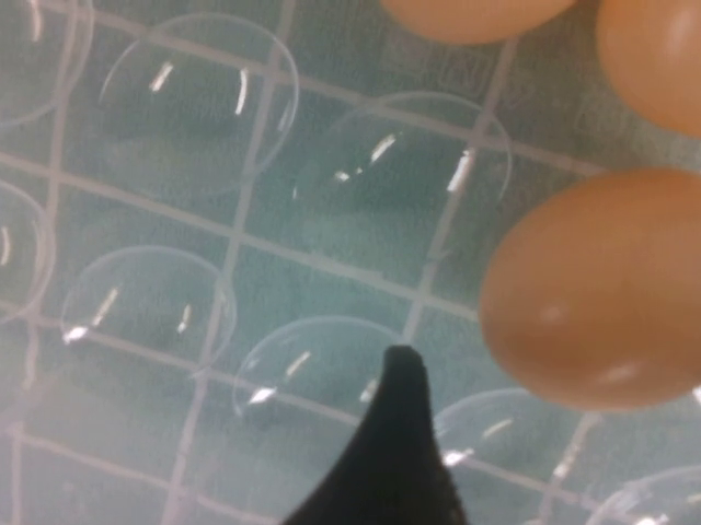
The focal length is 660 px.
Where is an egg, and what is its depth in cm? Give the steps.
Pixel: (589, 300)
Edges: (590, 179), (590, 409)
Apparent span = 409 − 179 = 230 px
Actual span ≈ 4.3 cm
Depth = focal length × actual span ÷ apparent span = 660 × 4.3 ÷ 230 = 12.3 cm
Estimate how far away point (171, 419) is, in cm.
18.7
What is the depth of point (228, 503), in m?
0.192
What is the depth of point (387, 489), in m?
0.070
